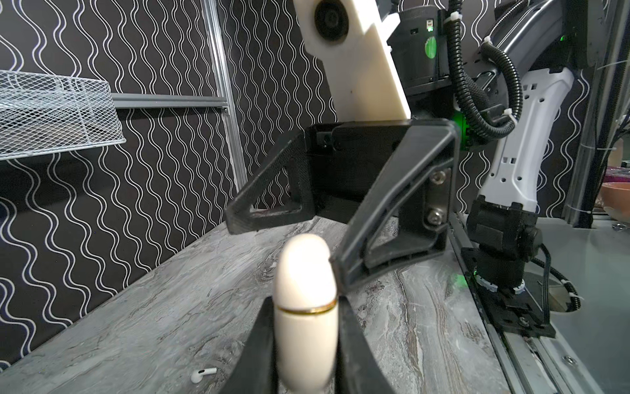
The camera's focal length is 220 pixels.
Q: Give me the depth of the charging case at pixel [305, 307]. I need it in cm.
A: Roughly 6.6 cm.
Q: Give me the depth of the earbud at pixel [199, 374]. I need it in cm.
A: Roughly 31.3 cm.
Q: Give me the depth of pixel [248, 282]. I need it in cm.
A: Roughly 48.4 cm.
